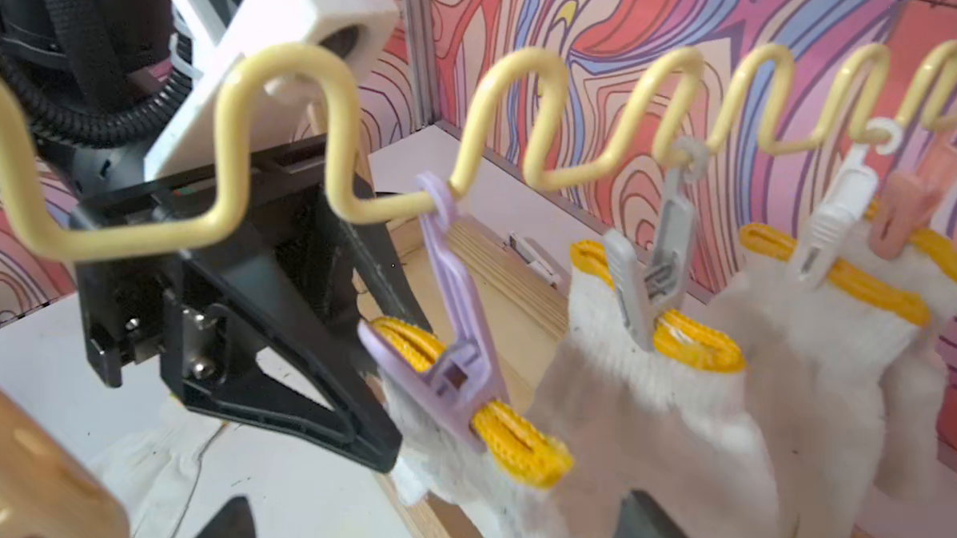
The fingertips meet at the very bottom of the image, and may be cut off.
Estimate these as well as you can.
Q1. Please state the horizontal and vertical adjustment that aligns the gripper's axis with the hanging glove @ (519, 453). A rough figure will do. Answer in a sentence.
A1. In the gripper frame, pointing the fingers straight at the hanging glove @ (519, 453) calls for a shift of 2 cm to the right and 3 cm down.

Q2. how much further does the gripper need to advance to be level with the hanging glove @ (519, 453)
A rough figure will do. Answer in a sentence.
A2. Measured along the approach axis, the fingertips are short of the hanging glove @ (519, 453) by 4 cm.

